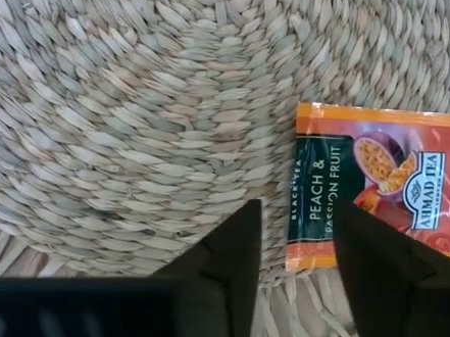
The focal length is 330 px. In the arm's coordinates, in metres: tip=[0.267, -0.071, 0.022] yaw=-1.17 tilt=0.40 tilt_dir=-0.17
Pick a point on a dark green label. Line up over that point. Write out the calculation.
Dark green label: at (327, 174)
Spot straight below the gripper: (287, 207)
Gap right in the image ≈ 0.014 m
Gap up in the image ≈ 0.013 m
Image right, in the arm's axes = (cos(yaw), sin(yaw)) = (cos(-1.17), sin(-1.17)) = (0.390, -0.921)
Image up, in the arm's axes = (-sin(yaw), cos(yaw)) = (0.921, 0.390)
Move = gap right × image right + gap up × image up = 0.014 × (0.390, -0.921) + 0.013 × (0.921, 0.390) = (0.017, -0.008) m
Target = tip + move = (0.267, -0.071) + (0.017, -0.008) = (0.284, -0.079) m
Length of the move = √(0.017² + (-0.008)²) = 0.019 m
Already lined up (within 0.02 m)? 0.019 < 0.02, so yes
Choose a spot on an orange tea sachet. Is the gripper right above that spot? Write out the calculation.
Orange tea sachet: at (380, 155)
Spot straight below the gripper: (287, 207)
Gap right in the image ≈ 0.036 m
Gap up in the image ≈ 0.020 m
Image right, in the arm's axes = (cos(yaw), sin(yaw)) = (cos(-1.17), sin(-1.17)) = (0.390, -0.921)
Image up, in the arm's axes = (-sin(yaw), cos(yaw)) = (0.921, 0.390)
Move = gap right × image right + gap up × image up = 0.036 × (0.390, -0.921) + 0.020 × (0.921, 0.390) = (0.032, -0.025) m
Target = tip + move = (0.267, -0.071) + (0.032, -0.025) = (0.299, -0.096) m
Length of the move = √(0.032² + (-0.025)²) = 0.041 m
Lined up (within 0.02 m)? 0.041 ≥ 0.02, so no
